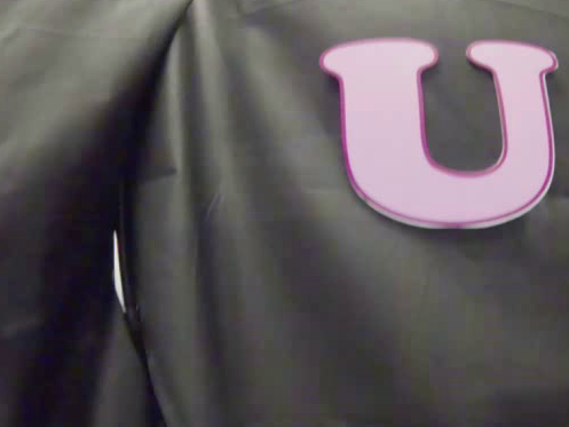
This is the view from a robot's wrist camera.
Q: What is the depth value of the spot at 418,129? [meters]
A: 0.390 m
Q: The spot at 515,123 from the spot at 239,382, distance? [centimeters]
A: 47.8 cm
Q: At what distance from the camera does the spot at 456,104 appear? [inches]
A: 15.2 in
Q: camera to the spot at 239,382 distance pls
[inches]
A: 15.8 in
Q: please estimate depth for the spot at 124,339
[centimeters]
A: 41.9 cm
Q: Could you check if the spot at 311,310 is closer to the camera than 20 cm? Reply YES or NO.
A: NO
